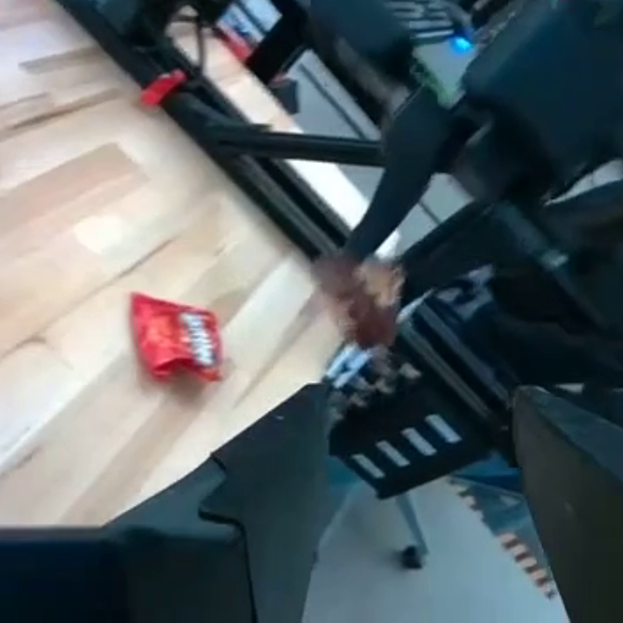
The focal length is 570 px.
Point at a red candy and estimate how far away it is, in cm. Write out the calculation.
Location: (179, 334)
Endpoints: (133, 337), (219, 337)
Apparent size = 219 - 133 = 86 px
Physical size: about 6.3 cm
Depth = focal length * physical size / apparent size = 570 * 6.3 / 86 = 41.8 cm
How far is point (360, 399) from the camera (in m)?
0.684
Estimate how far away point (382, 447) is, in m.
0.709
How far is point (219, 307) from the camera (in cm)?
48.3
